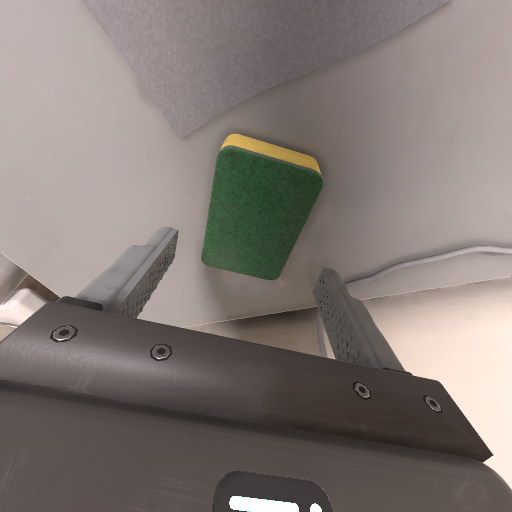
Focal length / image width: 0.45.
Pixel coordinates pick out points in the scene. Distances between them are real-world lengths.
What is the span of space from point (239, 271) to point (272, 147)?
94mm

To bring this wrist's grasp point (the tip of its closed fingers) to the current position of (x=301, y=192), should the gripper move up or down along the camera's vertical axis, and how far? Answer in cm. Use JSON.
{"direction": "up", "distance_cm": 4.3}

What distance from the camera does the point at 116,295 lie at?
8.4 cm

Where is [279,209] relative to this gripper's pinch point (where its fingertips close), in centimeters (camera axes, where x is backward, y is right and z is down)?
(-0.3, 1.9, -3.4)

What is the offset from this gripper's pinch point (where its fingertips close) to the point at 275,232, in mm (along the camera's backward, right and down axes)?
(-15, 17, -20)

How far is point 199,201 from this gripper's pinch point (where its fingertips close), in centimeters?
7.4

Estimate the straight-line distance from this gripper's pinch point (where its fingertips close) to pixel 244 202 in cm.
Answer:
3.8

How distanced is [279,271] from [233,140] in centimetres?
10.0

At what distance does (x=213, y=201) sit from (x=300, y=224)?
5.9 cm

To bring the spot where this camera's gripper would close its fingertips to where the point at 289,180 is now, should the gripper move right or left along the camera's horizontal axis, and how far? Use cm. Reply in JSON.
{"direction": "right", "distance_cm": 2.4}

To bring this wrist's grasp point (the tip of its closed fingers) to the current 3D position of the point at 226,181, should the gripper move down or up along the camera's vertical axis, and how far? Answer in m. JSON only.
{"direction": "up", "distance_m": 0.049}

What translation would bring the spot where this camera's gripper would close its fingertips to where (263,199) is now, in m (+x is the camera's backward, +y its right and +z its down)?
(0.001, 0.009, -0.039)

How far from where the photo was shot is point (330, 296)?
0.443ft

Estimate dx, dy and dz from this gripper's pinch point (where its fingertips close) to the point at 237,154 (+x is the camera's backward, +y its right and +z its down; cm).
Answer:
(1.8, -0.6, -6.0)

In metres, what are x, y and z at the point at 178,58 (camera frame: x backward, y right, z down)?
(-0.133, -0.042, -0.108)

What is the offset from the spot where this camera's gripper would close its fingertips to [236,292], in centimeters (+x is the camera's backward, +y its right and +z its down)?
(-11.0, -1.7, 3.5)

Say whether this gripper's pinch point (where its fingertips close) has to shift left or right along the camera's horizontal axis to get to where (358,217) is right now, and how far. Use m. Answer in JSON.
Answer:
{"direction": "right", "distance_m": 0.085}

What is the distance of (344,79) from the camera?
0.14 metres

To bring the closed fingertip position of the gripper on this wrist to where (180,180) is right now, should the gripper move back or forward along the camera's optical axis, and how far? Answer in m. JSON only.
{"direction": "forward", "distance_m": 0.029}

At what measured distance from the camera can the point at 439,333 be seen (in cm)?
24.0
